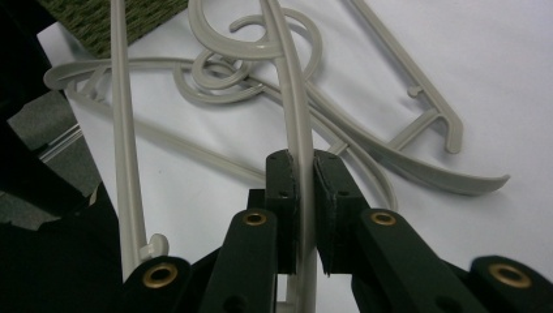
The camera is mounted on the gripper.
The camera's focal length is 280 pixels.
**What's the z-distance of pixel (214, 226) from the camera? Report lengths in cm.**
22.7 centimeters

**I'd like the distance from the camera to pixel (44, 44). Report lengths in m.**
0.422 meters

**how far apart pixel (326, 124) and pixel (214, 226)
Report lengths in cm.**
12.3 centimeters

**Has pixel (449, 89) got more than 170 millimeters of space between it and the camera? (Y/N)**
Y

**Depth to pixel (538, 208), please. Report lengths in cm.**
18.2 centimeters

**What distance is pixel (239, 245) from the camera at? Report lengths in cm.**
6.1 centimeters

